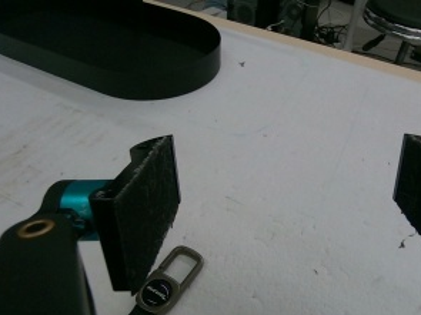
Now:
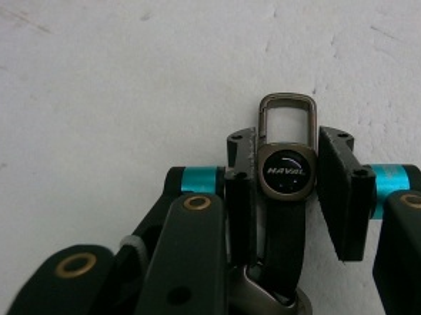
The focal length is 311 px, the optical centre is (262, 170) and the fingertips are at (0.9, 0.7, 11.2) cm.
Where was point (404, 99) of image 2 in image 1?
[240, 239]
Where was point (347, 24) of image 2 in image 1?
[211, 196]
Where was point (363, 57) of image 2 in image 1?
[218, 215]
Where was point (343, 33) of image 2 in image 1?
[208, 201]
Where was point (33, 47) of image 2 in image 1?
[8, 216]
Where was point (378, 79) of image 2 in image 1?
[226, 228]
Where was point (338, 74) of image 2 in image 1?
[201, 226]
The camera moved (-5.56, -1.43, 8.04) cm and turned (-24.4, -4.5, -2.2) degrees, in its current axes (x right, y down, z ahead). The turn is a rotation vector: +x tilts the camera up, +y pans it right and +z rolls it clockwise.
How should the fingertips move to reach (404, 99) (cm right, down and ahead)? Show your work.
Same point in image 1: (240, 239)
Lens distortion: small
Without the rotation = (240, 239) rotated by (24.4, 4.5, 2.2) degrees = (265, 104)
Parallax in x = 265 - 404 = -139 px
Pixels from centre = 265 - 262 = 3 px
Depth = (focal length * move right - pixels from centre * move ahead) / parallax = (311 * (-5.56) - 3 * 8.04) / (-139) = (-1729.16 - 24.12) / (-139) = -1753.28 / (-139) = 12.6 cm
Right of the camera = (x - centre x) * depth / focal length = (404 - 262) * 12.6 / 311 = 5.8 cm
Down from the camera = (y - centre y) * depth / focal length = (99 - 170) * 12.6 / 311 = -2.9 cm
Offset = (right, down, depth) - fingertips = (5.8, -2.9, 12.6) - (0.9, 0.7, 11.2) = (4.9, -3.6, 1.4) cm
Between the fingers? no
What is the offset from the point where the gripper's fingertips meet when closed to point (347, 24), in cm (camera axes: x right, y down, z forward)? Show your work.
Same point in image 1: (211, 196)
Lens distortion: small
Without the rotation = (211, 196) rotated by (24.4, 4.5, 2.2) degrees = (236, 58)
Parallax in x = 236 - 347 = -111 px
Pixels from centre = 236 - 262 = -26 px
Depth = (focal length * move right - pixels from centre * move ahead) / parallax = (311 * (-5.56) - (-26) * 8.04) / (-111) = (-1729.16 - (-209.04)) / (-111) = -1520.12 / (-111) = 13.7 cm
Right of the camera = (x - centre x) * depth / focal length = (347 - 262) * 13.7 / 311 = 3.7 cm
Down from the camera = (y - centre y) * depth / focal length = (24 - 170) * 13.7 / 311 = -6.4 cm
Offset = (right, down, depth) - fingertips = (3.7, -6.4, 13.7) - (0.9, 0.7, 11.2) = (2.8, -7.1, 2.5) cm
Between the fingers? no
